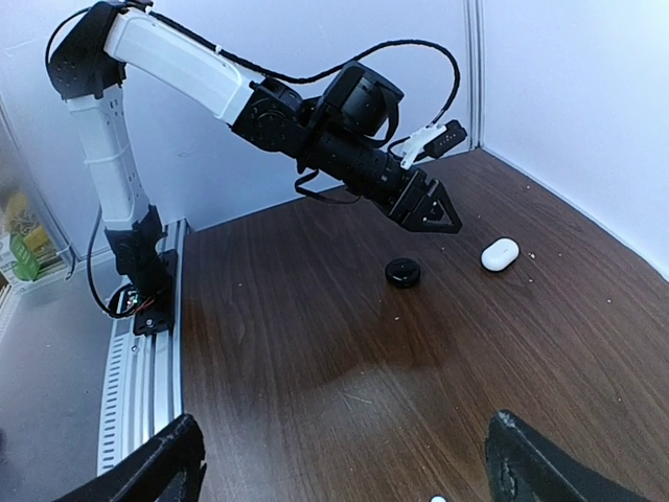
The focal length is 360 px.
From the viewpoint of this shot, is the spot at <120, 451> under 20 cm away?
no

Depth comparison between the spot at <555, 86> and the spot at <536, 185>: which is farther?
spot at <536, 185>

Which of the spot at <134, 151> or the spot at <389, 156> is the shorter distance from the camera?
spot at <389, 156>

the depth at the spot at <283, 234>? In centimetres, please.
62.3

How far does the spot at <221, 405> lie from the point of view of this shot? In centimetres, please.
37.3

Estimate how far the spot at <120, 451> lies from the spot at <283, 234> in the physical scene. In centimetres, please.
43.5

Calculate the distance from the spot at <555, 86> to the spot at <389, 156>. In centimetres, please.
42.6

